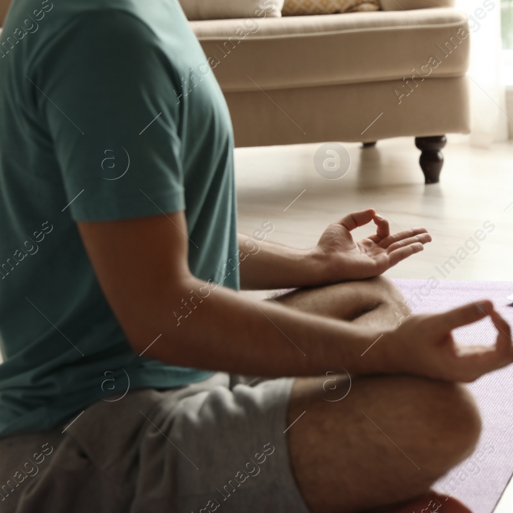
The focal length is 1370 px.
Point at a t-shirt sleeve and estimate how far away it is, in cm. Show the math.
Location: (113, 118)
Opposite edges: (93, 11), (132, 217)
Span in the image = √((132 − 93)² + (217 − 11)²) = 210 px
True span ≈ 24.5 cm
Distance from the camera = focal length × true span / span in the image = 1370 × 24.5 / 210 = 159.8 cm
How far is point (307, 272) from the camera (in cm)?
204.1
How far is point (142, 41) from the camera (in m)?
1.612
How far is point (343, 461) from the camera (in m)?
1.701
